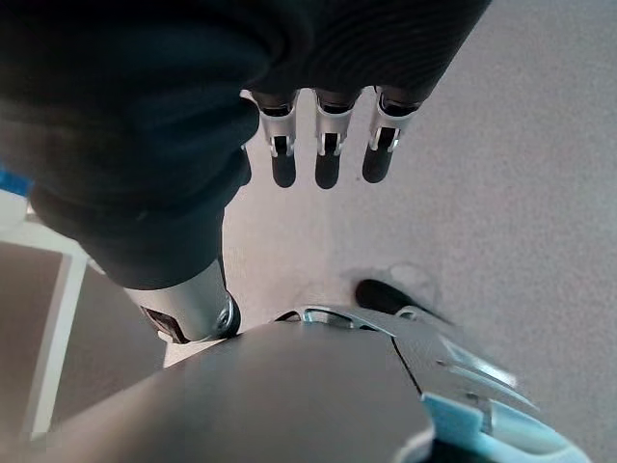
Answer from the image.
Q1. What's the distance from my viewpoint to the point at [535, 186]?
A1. The camera is 56.9 centimeters from the point at [535, 186].

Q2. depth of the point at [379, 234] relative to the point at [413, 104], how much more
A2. About 48.8 centimeters.

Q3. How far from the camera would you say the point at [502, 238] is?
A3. Close to 56.7 centimeters.

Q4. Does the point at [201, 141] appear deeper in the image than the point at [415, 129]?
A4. No

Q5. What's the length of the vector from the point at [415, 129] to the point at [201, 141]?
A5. It's about 67.4 centimeters.

